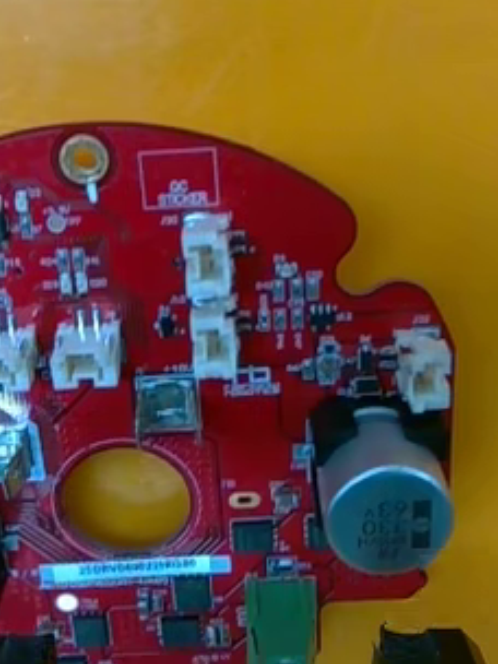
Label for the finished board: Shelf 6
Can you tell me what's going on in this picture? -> A red circuit board with a curved edge lies on a yellow-orange surface. It carries several white connectors, a big silver cylindrical component, a green block and many tiny electronic parts. Dark shapes poke in at the bottom edge, probably the tips of a gripper.
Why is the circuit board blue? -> The circuit board is actually red, not blue.
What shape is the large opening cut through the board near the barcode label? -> It is round.
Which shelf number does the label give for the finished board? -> Shelf 6
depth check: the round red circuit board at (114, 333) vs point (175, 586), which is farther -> Point (175, 586), it's more distant.
